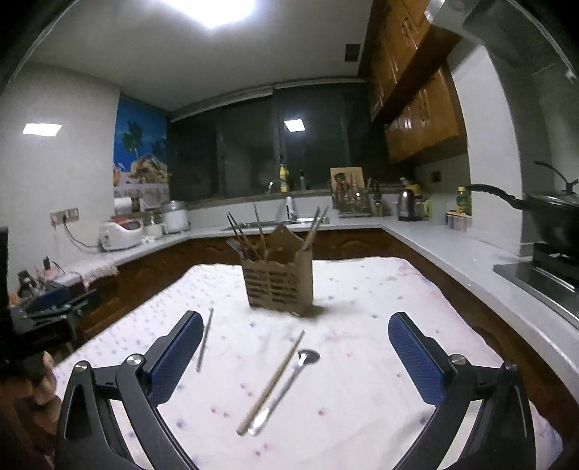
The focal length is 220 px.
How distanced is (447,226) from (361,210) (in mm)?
816

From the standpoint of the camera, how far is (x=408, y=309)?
0.419m

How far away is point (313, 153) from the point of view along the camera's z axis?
81.49 inches

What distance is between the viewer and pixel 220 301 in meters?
0.553

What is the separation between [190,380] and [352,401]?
0.236 m

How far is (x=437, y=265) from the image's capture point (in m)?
0.580

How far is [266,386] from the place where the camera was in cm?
26.3

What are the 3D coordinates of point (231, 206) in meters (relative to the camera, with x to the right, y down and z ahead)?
(-0.622, -0.397, 2.124)

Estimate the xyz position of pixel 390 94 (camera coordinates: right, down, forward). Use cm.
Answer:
(65.4, -104.4, 115.3)

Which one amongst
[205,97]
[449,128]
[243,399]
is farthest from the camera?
[205,97]

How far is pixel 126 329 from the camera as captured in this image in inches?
15.62

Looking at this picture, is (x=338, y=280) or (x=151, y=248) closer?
(x=338, y=280)

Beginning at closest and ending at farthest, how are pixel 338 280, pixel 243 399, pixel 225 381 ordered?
pixel 243 399 → pixel 225 381 → pixel 338 280

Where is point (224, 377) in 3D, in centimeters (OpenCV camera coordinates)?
(-10.5, 19.6, 28.2)

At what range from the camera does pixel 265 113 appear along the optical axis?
81.00 inches

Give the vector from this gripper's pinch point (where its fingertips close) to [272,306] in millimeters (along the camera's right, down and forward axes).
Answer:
(-50, 97, 363)

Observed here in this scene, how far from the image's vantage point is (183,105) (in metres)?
2.009

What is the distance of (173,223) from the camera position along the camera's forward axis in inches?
70.77

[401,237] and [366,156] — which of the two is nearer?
[401,237]

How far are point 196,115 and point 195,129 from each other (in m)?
0.191

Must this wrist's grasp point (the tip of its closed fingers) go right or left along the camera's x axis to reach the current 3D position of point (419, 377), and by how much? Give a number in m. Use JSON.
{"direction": "right", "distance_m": 0.050}

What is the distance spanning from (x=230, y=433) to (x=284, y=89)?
2.613 meters

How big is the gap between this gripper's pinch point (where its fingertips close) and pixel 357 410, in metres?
0.192

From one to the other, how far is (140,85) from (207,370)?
240.2 centimetres

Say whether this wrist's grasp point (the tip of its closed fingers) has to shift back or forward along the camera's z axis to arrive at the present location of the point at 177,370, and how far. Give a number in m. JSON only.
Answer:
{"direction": "back", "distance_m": 0.056}

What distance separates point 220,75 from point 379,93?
1.470m

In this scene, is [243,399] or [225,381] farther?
[225,381]
